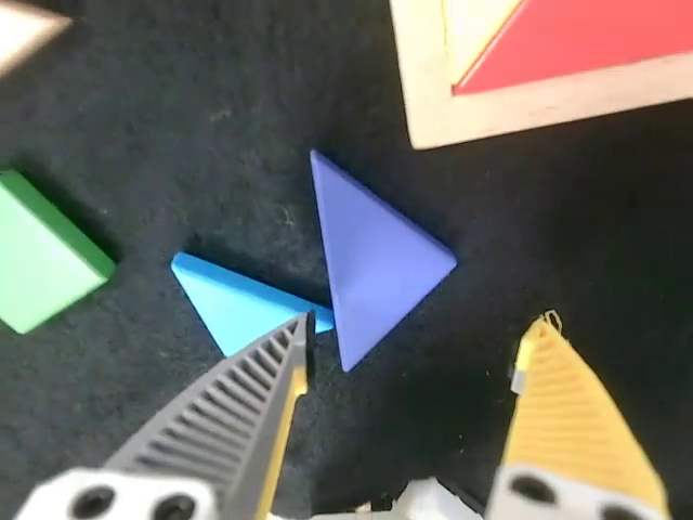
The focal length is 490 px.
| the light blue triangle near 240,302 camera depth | 5.2 inches. |
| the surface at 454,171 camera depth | 4.9 inches. |
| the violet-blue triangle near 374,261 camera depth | 5.1 inches. |
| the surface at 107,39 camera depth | 4.3 inches. |
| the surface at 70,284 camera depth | 5.1 inches. |
